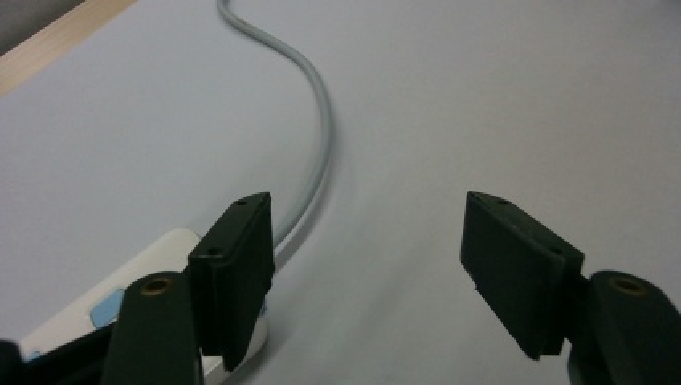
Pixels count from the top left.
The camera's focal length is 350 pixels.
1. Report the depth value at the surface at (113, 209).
around 223 millimeters
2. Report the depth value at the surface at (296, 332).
around 177 millimeters
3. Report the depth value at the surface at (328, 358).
around 170 millimeters
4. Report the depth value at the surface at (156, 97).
around 266 millimeters
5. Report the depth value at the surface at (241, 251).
around 74 millimeters
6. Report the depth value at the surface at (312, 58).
around 270 millimeters
